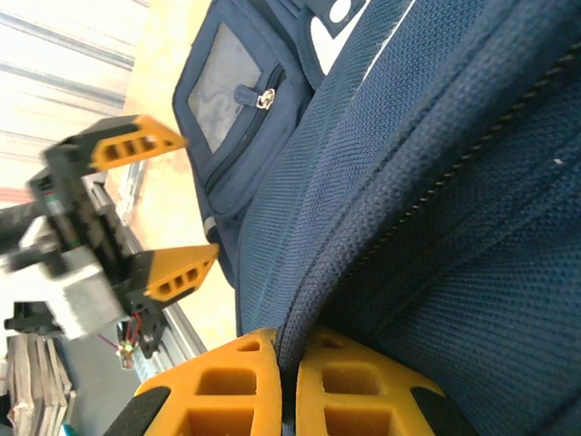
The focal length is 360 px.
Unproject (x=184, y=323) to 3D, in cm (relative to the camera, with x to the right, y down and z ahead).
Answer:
(-13.3, 13.3, 44.0)

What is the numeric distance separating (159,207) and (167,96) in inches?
6.27

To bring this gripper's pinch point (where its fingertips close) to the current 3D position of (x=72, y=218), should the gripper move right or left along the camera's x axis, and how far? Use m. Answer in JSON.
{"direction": "left", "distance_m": 0.135}

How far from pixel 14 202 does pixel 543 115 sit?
809 mm

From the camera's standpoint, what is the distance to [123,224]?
0.594 m

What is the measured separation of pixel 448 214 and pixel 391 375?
0.105 ft

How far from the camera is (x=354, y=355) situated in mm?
75

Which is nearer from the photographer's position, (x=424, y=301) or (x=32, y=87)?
(x=424, y=301)

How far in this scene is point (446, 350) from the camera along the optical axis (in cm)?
6.5

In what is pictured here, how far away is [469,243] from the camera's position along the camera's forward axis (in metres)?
0.063

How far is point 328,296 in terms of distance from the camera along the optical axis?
66mm

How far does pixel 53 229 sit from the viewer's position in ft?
0.698

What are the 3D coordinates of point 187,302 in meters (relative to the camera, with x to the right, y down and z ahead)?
(-0.128, 0.104, 0.435)

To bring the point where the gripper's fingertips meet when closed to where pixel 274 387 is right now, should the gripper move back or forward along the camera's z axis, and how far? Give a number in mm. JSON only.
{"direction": "back", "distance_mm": 30}

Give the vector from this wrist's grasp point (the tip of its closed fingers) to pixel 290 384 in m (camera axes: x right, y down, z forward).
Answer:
(-0.001, -0.002, -0.023)

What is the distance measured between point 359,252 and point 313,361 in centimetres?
2.7

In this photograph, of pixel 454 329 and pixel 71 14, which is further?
pixel 71 14

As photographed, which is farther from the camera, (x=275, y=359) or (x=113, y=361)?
(x=113, y=361)

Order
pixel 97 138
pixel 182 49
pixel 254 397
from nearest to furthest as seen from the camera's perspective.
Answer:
pixel 254 397 < pixel 97 138 < pixel 182 49

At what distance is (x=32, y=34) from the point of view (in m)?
0.542

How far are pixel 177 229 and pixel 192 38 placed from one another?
253 millimetres

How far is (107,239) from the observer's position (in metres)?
0.264

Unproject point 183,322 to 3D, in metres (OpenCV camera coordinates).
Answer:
(-0.135, 0.131, 0.440)

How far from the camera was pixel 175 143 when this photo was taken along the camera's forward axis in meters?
0.250

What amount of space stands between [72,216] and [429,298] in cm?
21.8

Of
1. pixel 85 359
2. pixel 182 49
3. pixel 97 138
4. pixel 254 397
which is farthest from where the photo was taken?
pixel 85 359

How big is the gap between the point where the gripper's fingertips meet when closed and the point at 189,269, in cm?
20.0
